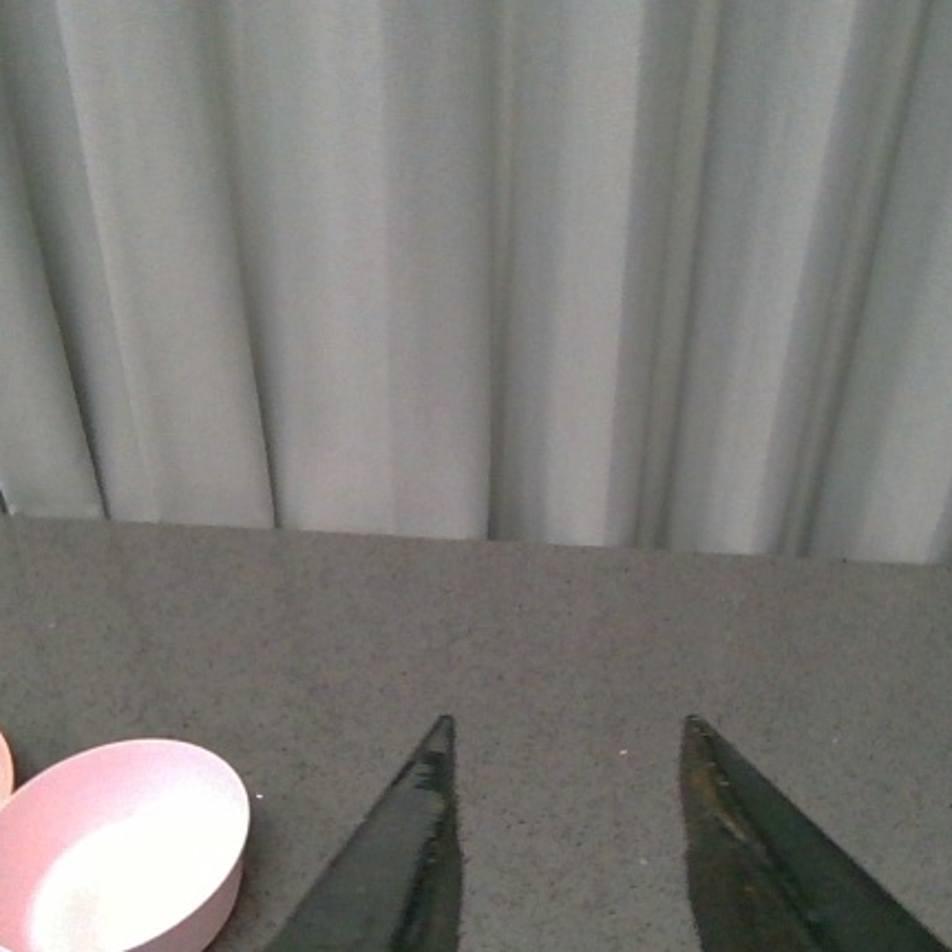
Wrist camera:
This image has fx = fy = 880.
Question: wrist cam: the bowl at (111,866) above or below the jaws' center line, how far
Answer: Down: 28.4 centimetres

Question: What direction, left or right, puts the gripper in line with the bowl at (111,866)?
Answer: Left

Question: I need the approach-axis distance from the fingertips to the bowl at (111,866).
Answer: Approx. 21.5 centimetres

